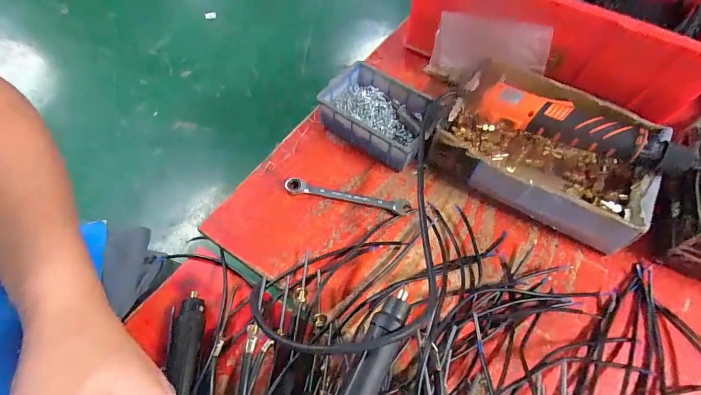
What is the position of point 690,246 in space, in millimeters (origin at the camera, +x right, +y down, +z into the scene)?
(354, 51, 369)

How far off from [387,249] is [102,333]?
0.267m

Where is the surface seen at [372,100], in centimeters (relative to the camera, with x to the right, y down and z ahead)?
(3.1, -13.2, 48.5)

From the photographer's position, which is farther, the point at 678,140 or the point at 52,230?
the point at 678,140

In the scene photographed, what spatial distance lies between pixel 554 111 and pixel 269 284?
380 millimetres

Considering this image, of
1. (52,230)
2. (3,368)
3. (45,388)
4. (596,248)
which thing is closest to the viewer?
(45,388)

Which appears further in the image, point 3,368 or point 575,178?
point 575,178

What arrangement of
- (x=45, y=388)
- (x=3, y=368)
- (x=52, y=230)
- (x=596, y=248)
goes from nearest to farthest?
(x=45, y=388) → (x=52, y=230) → (x=3, y=368) → (x=596, y=248)

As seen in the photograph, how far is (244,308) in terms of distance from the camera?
1.188ft

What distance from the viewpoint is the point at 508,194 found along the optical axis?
40.9cm

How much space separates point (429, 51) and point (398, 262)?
0.346 m

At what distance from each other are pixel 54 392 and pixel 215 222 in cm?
23.8

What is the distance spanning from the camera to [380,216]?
1.386 ft

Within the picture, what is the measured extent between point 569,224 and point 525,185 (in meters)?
0.071

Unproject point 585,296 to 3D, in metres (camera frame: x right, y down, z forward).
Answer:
(0.247, 0.104, 0.373)

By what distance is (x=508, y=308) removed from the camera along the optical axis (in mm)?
364

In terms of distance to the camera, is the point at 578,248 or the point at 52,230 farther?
the point at 578,248

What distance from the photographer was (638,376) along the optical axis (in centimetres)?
33.9

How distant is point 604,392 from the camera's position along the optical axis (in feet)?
1.083

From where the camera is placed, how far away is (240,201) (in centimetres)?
43.2

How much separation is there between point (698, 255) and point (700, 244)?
0.013 meters

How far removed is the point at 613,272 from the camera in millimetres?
395

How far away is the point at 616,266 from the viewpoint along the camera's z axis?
398mm
